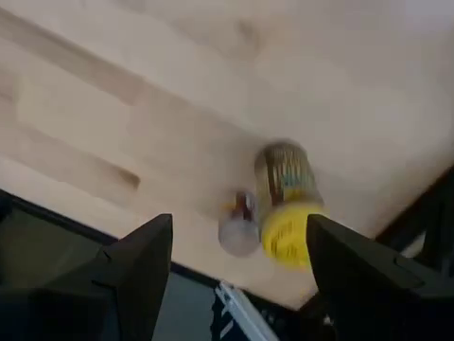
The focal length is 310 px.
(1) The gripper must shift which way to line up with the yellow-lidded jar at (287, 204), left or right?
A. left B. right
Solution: B.
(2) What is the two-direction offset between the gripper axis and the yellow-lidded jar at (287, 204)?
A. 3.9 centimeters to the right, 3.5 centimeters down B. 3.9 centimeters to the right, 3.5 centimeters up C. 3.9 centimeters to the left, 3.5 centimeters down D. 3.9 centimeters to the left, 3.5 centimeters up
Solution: A.
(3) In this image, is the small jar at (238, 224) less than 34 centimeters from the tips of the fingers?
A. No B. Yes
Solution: B.
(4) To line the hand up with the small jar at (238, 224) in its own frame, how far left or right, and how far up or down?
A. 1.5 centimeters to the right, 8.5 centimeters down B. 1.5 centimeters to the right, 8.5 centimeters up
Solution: A.
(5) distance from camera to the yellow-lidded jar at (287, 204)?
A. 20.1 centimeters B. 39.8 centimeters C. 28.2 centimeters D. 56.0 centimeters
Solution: A.
